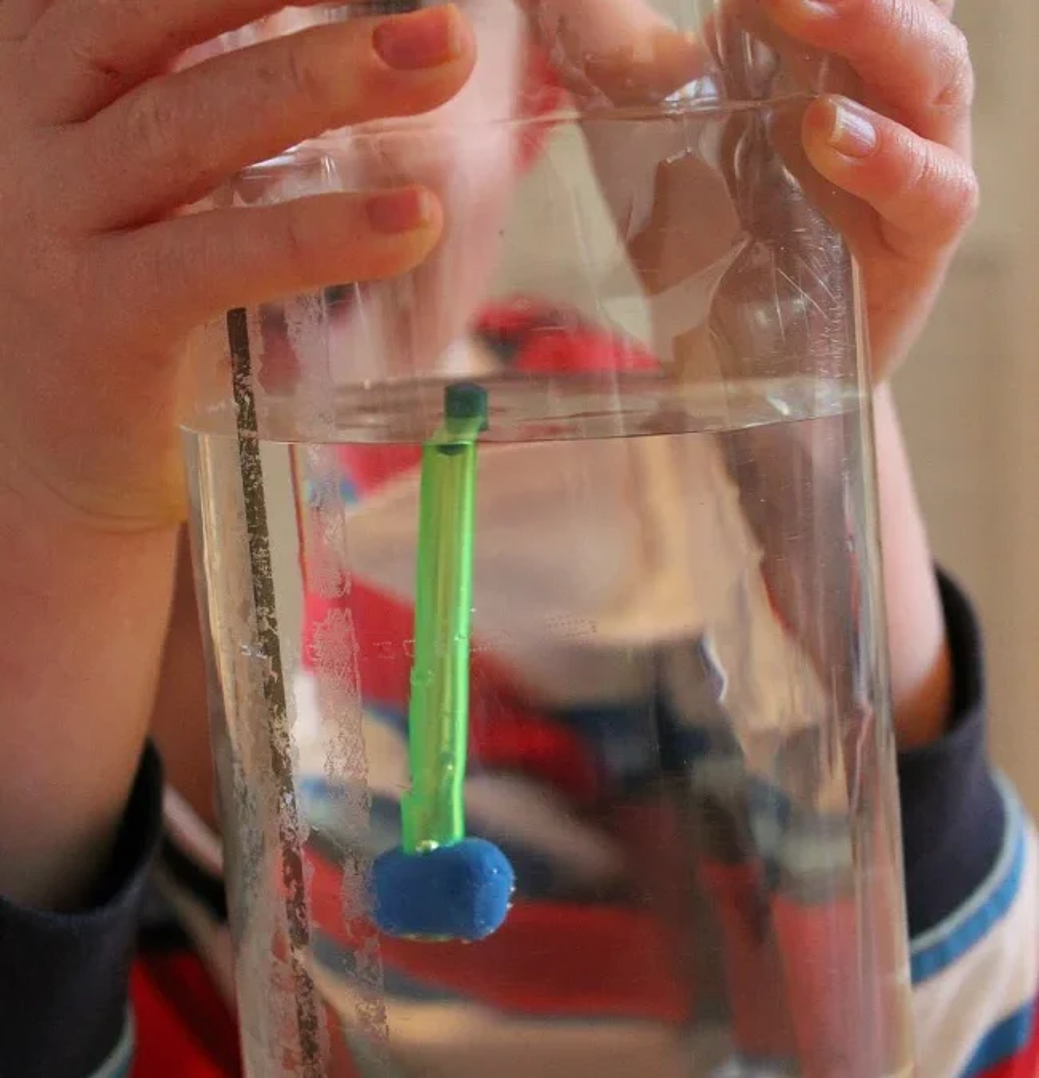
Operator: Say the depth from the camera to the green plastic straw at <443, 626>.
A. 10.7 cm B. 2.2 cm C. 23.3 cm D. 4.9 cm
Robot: C. 23.3 cm
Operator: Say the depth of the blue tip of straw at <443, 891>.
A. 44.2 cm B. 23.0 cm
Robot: B. 23.0 cm
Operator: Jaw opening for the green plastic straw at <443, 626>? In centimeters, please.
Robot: 0.6 cm
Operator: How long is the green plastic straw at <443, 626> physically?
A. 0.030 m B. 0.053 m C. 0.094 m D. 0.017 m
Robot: B. 0.053 m
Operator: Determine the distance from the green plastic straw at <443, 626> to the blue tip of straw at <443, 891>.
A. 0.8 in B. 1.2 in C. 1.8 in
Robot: B. 1.2 in
